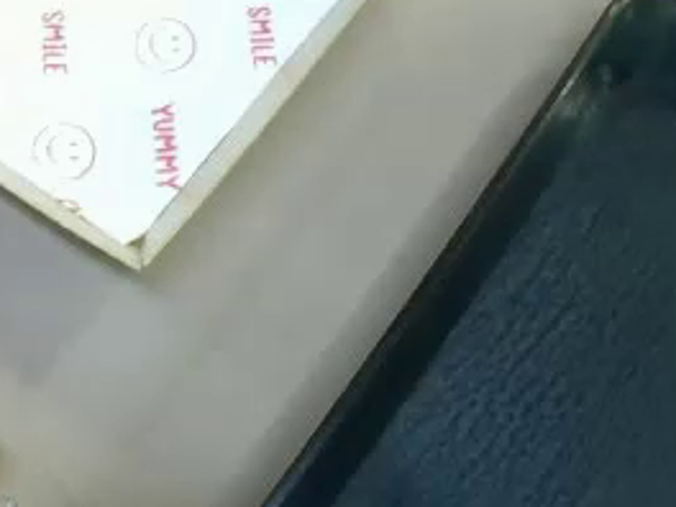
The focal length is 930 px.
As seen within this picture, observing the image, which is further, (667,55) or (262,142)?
(667,55)

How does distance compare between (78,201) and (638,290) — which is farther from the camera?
(638,290)

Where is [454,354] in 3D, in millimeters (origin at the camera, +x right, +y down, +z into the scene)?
(33, 28, 259)

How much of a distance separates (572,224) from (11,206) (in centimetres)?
16.4

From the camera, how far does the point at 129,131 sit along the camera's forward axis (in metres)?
0.26

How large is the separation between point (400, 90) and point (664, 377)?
0.12 m

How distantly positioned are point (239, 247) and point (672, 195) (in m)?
0.14

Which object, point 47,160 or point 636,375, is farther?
point 636,375

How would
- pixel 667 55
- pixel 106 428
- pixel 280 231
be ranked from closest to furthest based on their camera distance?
pixel 106 428, pixel 280 231, pixel 667 55

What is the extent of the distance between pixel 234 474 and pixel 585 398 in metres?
0.10

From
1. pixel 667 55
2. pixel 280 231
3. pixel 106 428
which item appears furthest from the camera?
pixel 667 55

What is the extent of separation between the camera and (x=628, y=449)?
265mm

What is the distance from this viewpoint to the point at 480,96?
0.28 m

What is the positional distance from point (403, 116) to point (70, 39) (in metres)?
0.10

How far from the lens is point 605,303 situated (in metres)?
0.27

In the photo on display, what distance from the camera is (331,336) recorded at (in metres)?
0.26

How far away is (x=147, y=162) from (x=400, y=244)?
0.08 meters

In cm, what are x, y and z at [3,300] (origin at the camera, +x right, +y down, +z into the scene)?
(-9.1, 1.3, 24.3)

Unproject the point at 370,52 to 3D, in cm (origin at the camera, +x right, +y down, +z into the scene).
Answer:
(1.0, -6.1, 27.9)

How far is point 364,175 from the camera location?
27.0 centimetres

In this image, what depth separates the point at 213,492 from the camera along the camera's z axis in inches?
9.60

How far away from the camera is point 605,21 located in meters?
0.26

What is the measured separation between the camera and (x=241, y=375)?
252 millimetres
